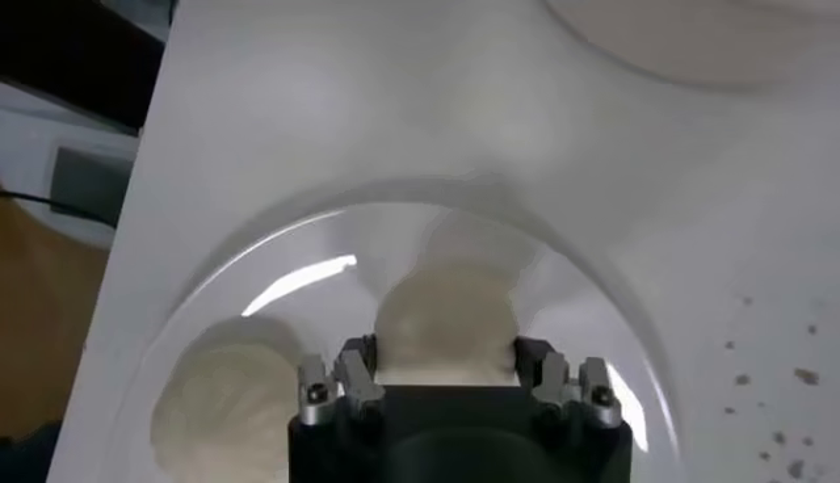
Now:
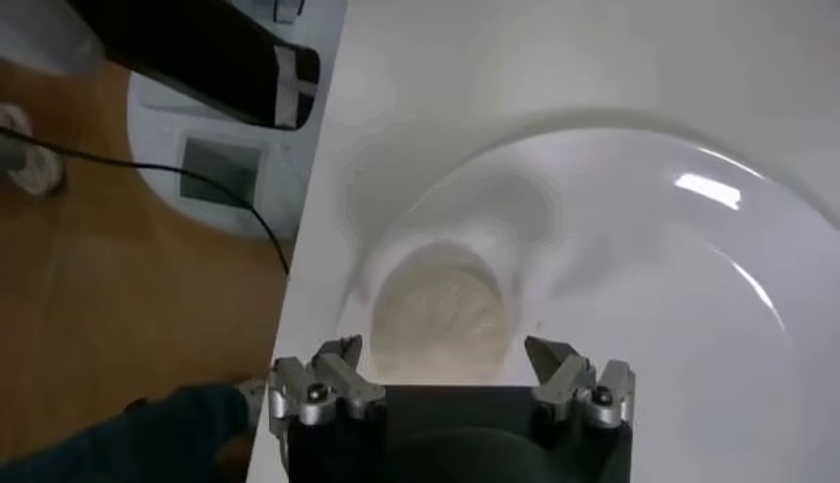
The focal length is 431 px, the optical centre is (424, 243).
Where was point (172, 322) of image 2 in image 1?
[47, 347]
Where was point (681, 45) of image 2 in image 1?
[502, 112]
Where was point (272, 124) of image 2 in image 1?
hidden
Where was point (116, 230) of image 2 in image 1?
out of view
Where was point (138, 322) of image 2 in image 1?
[3, 348]
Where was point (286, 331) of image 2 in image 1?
[79, 405]
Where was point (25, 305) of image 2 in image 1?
out of view
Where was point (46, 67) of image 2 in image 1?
out of view
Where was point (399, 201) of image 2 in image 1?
[212, 262]
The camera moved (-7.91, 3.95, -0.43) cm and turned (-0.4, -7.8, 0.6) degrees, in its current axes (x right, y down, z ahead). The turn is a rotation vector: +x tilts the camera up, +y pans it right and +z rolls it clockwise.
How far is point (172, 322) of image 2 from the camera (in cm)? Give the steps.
Same point in image 1: (47, 347)
Lens distortion: small
Without the rotation = (47, 347) rotated by (0.4, 7.8, -0.6) degrees = (141, 337)
Disparity in x = 141 - 172 = -31 px
Pixels from centre = 141 - 424 = -283 px
Depth = (focal length × move right - pixels from centre × move ahead) / disparity = (431 × (-7.91) - (-283) × (-0.43)) / (-31) = (-3409.21 - 121.69) / (-31) = -3530.9 / (-31) = 113.9 cm
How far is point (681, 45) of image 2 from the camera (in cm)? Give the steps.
Same point in image 1: (502, 112)
Lens distortion: small
Without the rotation = (502, 112) rotated by (0.4, 7.8, -0.6) degrees = (563, 103)
Disparity in x = 563 - 681 = -118 px
Pixels from centre = 563 - 424 = 139 px
Depth = (focal length × move right - pixels from centre × move ahead) / disparity = (431 × (-7.91) - 139 × (-0.43)) / (-118) = (-3409.21 - (-59.77)) / (-118) = -3349.44 / (-118) = 28.4 cm
